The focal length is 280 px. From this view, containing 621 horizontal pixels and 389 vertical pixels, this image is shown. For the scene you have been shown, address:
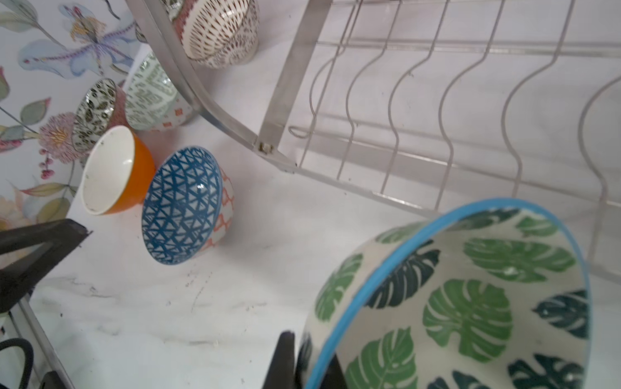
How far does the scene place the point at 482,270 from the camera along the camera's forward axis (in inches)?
4.90

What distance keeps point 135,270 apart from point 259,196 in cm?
22.0

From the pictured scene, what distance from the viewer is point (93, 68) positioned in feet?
1.717

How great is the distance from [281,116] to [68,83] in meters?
0.507

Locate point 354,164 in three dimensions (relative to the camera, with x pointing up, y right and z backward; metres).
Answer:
(0.027, 0.041, -0.267)

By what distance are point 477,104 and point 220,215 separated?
23.8 centimetres

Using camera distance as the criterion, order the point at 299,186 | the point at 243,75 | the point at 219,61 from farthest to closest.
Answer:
1. the point at 243,75
2. the point at 219,61
3. the point at 299,186

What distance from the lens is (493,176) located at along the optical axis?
21.1cm

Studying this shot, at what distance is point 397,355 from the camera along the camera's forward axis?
5.21 inches

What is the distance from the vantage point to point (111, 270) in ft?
1.323

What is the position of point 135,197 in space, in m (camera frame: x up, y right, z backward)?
(-0.004, -0.236, -0.367)

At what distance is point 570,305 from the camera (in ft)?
0.361

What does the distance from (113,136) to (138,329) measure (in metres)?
0.250

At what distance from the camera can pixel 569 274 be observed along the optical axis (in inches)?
4.10

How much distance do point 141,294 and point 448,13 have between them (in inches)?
18.07

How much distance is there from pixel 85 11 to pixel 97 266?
16.94 inches

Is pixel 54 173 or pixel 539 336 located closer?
pixel 539 336

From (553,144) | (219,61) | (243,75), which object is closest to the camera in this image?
(553,144)

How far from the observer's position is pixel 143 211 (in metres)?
0.311

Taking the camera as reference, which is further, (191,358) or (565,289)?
(191,358)

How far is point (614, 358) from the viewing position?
16.9 cm

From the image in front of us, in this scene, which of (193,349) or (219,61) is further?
(219,61)

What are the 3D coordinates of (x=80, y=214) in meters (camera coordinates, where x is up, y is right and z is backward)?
(-0.034, -0.408, -0.481)
